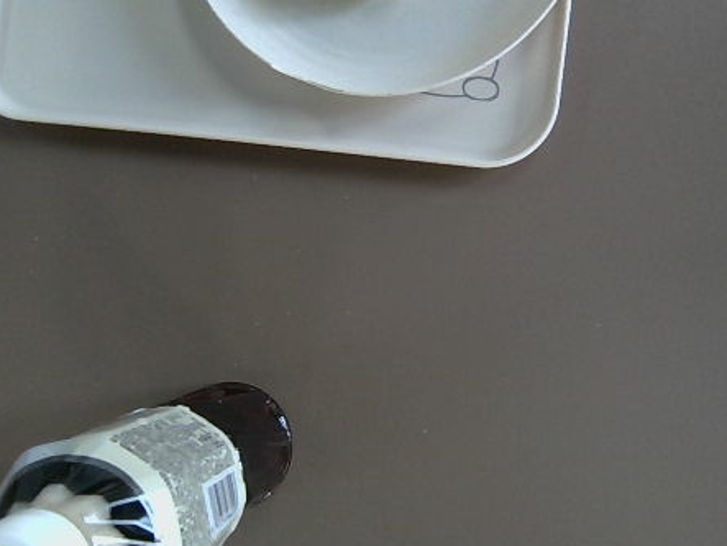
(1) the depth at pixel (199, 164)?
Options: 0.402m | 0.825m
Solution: 0.402m
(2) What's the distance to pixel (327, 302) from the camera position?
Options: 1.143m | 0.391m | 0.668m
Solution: 0.391m
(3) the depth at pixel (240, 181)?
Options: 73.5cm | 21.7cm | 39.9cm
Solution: 39.9cm
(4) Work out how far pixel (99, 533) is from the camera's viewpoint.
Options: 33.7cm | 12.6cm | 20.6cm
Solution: 20.6cm
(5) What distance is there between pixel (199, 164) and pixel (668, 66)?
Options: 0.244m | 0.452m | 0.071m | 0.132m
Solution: 0.244m
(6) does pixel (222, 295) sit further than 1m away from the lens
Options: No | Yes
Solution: No
